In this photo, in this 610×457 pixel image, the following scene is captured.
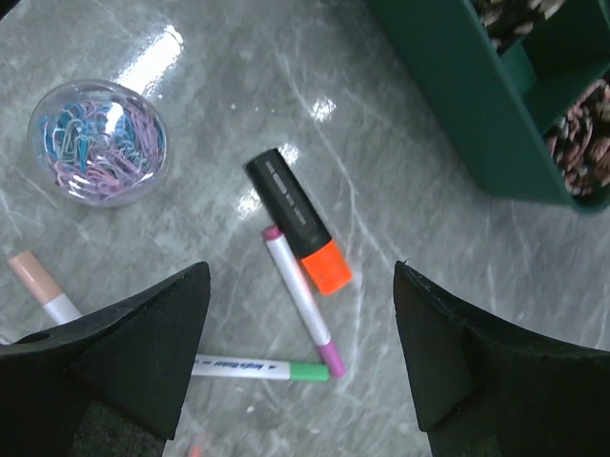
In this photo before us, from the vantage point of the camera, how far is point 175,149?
0.233m

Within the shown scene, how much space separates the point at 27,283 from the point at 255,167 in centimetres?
14.5

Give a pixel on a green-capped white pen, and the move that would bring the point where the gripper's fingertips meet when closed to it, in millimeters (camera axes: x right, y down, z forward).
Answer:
(249,366), offset (-38, 77, 107)

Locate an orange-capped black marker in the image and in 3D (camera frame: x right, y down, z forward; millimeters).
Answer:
(297, 219), at (-10, -5, 250)

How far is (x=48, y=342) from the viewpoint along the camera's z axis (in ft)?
0.240

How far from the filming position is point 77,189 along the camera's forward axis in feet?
0.597

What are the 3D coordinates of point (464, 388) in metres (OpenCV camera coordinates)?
(0.032, 0.034, 0.078)

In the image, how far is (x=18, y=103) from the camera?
0.204 m

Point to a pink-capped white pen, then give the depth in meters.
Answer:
(303,300), 0.263 meters

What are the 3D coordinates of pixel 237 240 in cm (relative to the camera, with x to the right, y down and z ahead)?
(-5.0, 0.9, 25.1)

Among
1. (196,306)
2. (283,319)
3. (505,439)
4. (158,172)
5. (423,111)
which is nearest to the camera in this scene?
(505,439)

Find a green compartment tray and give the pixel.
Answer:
(496, 106)

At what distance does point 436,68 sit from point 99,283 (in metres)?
0.256

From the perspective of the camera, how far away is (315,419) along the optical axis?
284 millimetres

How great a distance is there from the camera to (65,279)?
0.218 metres

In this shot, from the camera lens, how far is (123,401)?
8.4 centimetres

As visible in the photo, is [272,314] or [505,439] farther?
[272,314]

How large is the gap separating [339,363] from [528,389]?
0.779ft

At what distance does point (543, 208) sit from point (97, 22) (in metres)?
0.378

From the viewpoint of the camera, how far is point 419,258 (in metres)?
0.304

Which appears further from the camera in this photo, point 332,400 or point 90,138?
point 332,400
